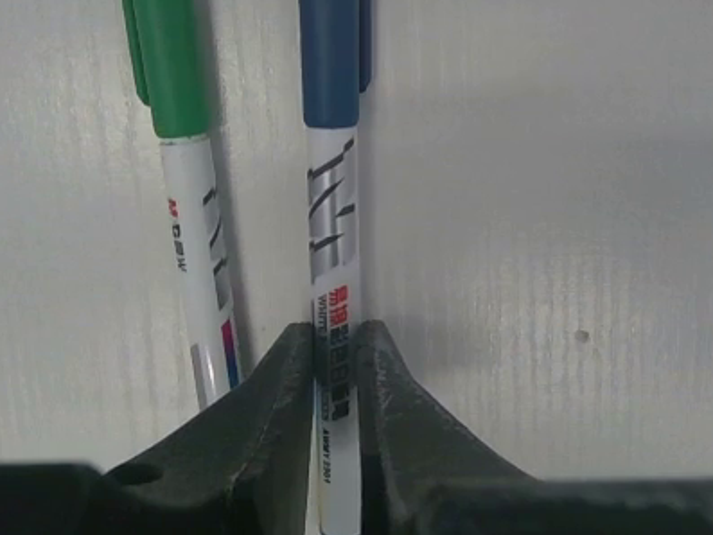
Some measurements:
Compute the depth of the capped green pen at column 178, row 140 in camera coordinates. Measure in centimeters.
The capped green pen at column 178, row 140 is at a depth of 13.4 cm.

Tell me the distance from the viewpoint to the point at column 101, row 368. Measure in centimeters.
Relative to the camera, the point at column 101, row 368 sits at a depth of 16.0 cm.

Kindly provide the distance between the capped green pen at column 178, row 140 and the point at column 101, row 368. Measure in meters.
A straight line from the capped green pen at column 178, row 140 to the point at column 101, row 368 would be 0.058 m long.

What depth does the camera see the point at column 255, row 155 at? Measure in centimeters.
Seen from the camera, the point at column 255, row 155 lies at a depth of 14.3 cm.

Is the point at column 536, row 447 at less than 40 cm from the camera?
Yes.

